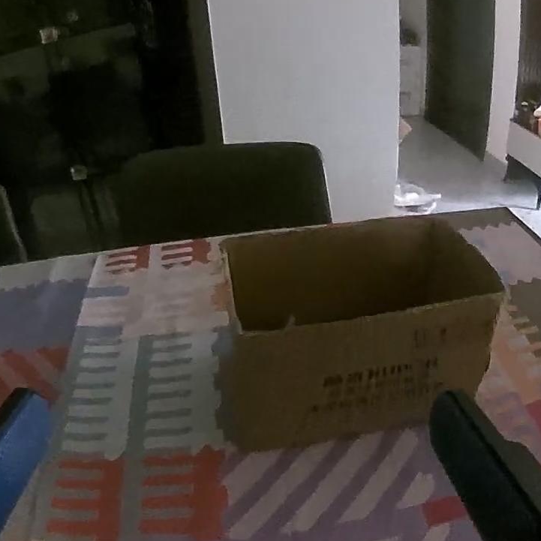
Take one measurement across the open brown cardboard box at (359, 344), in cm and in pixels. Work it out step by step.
True size ≈ 20.6 cm
Edge pixels: (346, 223), (370, 432)
Size in pixels = √((370 - 346)² + (432 - 223)²) = 210 px
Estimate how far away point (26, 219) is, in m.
1.64
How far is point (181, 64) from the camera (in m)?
1.36
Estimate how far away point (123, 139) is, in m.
1.51
